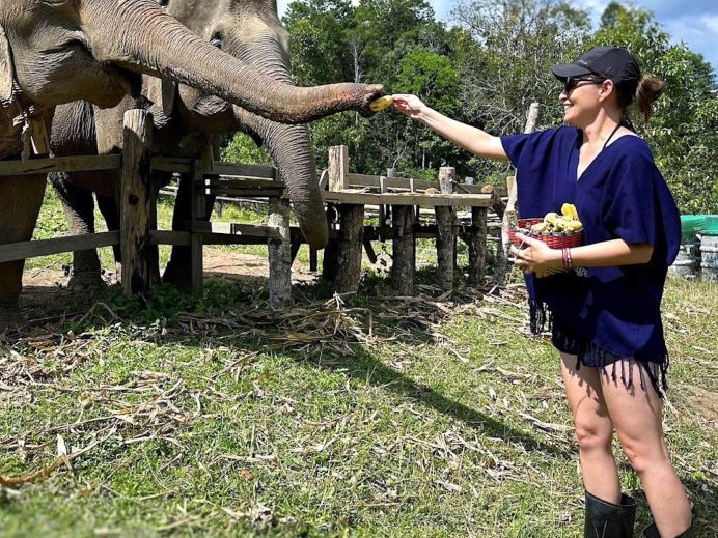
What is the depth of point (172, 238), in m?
5.871
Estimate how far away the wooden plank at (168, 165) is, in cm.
600.4
